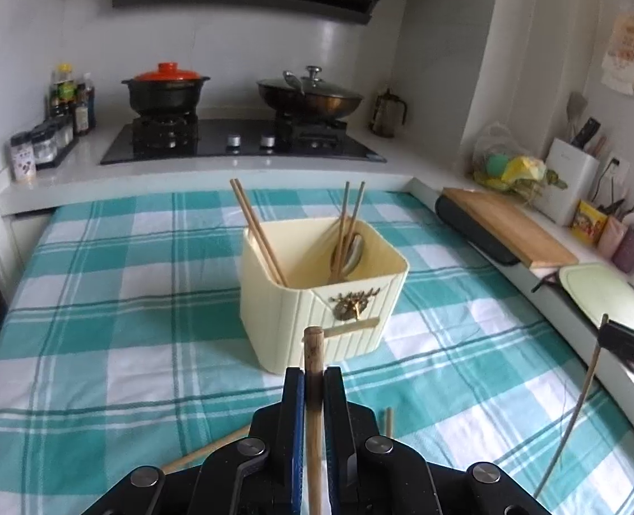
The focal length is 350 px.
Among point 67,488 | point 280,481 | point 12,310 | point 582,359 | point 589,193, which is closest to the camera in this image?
point 280,481

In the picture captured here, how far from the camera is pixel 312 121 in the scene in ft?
3.20

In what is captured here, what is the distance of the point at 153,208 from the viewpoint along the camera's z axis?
635mm

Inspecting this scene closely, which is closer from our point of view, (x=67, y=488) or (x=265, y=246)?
(x=67, y=488)

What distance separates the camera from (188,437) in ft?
0.94

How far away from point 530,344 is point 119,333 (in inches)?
24.27

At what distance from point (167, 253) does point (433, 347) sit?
0.43m

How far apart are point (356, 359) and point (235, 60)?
1.12 m

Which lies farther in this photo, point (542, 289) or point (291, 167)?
point (291, 167)

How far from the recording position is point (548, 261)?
23.04 inches

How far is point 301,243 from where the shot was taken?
1.432 ft

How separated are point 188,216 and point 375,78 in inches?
41.41

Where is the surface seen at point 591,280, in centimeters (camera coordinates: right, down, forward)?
(59.5, 3.3, 57.6)

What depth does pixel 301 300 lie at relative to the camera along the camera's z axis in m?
0.31

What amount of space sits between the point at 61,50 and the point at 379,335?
1295 mm

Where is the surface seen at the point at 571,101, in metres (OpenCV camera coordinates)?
(0.826, -0.533, 0.821)

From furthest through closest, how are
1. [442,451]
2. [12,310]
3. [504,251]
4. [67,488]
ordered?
[504,251] > [12,310] > [442,451] > [67,488]

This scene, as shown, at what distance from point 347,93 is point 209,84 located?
511 mm

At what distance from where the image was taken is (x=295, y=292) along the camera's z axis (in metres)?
0.31

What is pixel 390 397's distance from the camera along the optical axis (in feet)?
1.22

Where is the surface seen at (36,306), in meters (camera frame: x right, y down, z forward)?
(-0.403, 0.060, 0.375)

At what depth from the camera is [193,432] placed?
0.29 m

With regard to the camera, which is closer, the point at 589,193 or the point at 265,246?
the point at 265,246
